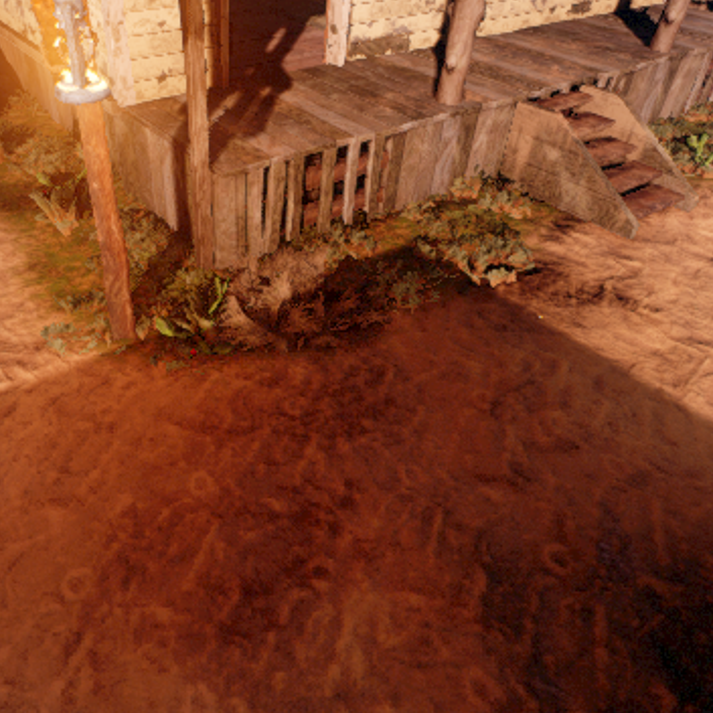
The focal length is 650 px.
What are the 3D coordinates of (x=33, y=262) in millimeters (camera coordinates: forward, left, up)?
(5906, 3138, 911)

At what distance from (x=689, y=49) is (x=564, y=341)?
616 centimetres

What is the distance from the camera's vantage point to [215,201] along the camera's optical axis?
568 cm

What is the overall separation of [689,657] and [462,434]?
180 cm

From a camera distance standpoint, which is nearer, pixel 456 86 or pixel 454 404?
pixel 454 404

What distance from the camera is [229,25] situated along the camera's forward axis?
6.82 m

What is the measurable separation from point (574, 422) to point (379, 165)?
131 inches

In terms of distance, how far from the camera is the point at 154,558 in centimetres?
363

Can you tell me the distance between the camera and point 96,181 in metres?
4.28

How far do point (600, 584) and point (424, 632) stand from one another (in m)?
1.10

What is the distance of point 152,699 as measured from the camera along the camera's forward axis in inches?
120

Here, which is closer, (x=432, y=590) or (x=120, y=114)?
(x=432, y=590)

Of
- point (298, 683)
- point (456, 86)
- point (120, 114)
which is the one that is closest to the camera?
point (298, 683)

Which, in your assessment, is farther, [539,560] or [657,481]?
[657,481]

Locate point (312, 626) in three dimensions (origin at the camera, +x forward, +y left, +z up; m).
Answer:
(3.45, 0.25, -1.46)

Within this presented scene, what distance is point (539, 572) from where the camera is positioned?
393cm

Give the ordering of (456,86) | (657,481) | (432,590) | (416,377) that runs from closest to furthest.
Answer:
1. (432,590)
2. (657,481)
3. (416,377)
4. (456,86)

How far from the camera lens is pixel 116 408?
4.53m

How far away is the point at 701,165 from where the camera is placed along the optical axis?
8.72 m

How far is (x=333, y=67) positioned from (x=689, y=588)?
21.7 feet

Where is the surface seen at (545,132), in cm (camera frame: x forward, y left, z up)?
(756, -201, 244)

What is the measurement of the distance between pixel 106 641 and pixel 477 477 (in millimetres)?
2521

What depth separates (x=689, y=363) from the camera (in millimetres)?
5692
